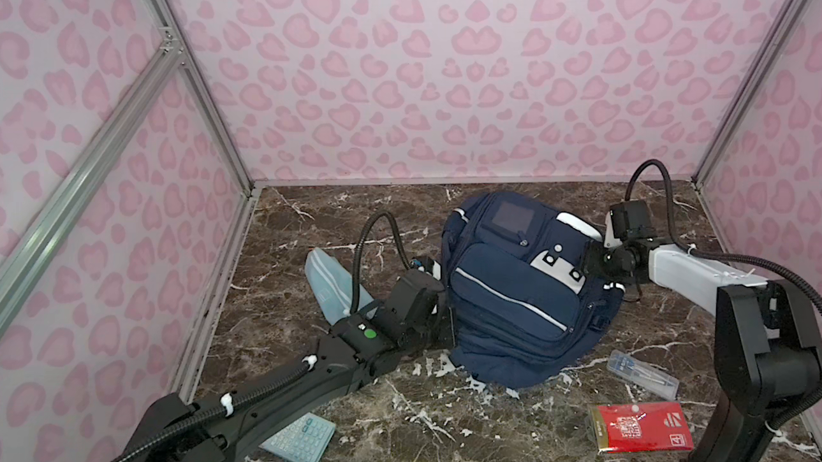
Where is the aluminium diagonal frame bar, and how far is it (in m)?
(168, 53), 0.913 m
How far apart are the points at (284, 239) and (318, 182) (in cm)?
20.3
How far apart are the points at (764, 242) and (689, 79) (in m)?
0.393
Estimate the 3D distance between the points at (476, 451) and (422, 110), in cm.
72.3
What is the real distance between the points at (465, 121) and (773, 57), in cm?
64.6
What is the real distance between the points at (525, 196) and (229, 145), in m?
0.732
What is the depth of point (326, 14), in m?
0.939
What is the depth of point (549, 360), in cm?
85.3
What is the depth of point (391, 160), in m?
1.220
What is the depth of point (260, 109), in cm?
109.4
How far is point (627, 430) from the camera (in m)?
0.835
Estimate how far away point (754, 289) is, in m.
0.551
